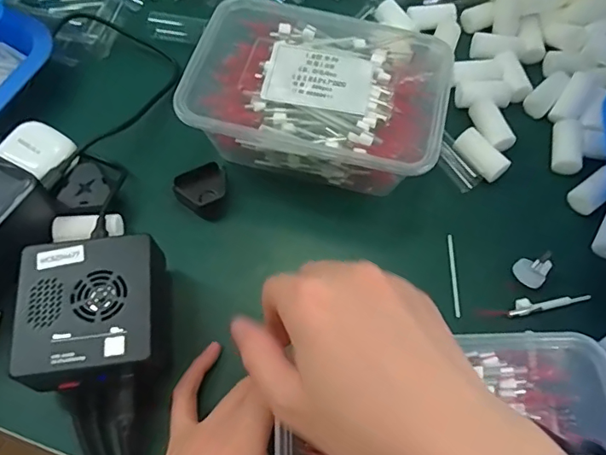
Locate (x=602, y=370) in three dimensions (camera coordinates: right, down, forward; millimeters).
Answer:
(151, 72, 244)

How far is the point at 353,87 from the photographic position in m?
0.33

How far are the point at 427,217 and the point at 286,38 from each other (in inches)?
6.42

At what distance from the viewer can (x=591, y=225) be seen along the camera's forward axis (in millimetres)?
346

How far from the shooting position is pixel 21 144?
354 millimetres

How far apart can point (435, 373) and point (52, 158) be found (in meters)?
0.31

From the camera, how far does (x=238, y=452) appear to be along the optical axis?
226 mm

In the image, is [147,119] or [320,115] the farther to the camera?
[147,119]

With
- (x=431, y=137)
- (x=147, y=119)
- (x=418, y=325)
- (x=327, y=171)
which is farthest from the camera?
(x=147, y=119)

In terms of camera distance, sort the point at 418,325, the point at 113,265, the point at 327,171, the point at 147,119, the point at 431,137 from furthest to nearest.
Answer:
the point at 147,119 → the point at 327,171 → the point at 431,137 → the point at 113,265 → the point at 418,325

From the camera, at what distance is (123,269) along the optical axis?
0.28 m

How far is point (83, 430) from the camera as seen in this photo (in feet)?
0.93

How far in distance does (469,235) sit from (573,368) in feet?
0.39

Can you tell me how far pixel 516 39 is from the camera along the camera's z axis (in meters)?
0.42

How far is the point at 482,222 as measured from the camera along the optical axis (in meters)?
0.35

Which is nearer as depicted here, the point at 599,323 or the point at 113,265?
the point at 113,265

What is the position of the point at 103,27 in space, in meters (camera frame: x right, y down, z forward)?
(-0.167, -0.167, 0.425)

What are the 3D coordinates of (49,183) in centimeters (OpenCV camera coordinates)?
(-17.0, -2.9, 33.8)

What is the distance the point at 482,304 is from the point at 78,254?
9.94 inches

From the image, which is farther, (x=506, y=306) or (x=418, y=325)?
(x=506, y=306)

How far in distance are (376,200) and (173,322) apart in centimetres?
16.6

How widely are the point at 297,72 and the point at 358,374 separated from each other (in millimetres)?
224

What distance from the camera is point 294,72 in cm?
33.4
